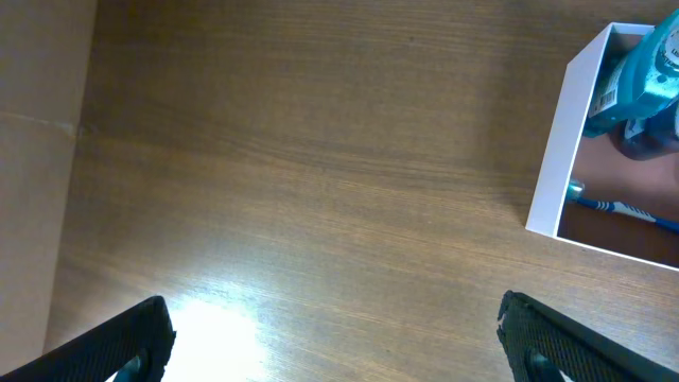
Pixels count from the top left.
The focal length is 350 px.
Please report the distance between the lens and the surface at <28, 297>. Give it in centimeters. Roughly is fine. 55 centimeters.
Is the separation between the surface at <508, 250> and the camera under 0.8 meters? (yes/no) Yes.
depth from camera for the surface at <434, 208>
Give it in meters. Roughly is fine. 0.42 meters.
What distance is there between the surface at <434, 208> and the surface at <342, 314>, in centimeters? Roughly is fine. 18 centimeters.
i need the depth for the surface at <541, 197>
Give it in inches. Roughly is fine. 14 inches.
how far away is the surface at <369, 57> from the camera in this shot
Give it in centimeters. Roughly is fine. 44 centimeters.
